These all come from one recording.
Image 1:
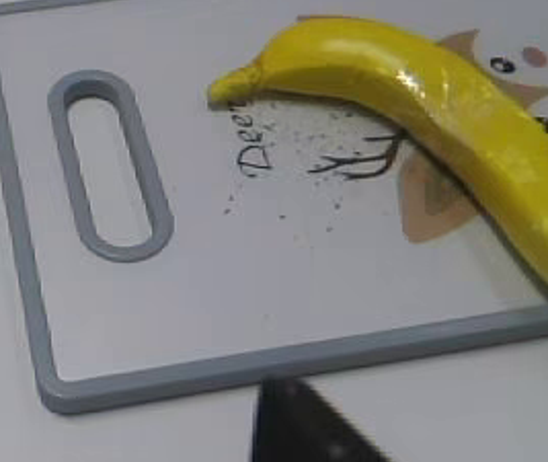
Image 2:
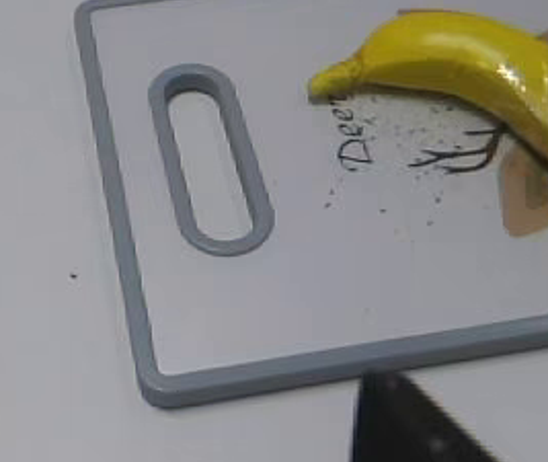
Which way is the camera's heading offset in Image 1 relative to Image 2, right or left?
Right.
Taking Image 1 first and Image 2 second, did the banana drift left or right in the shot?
Right.
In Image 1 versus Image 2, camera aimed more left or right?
Right.
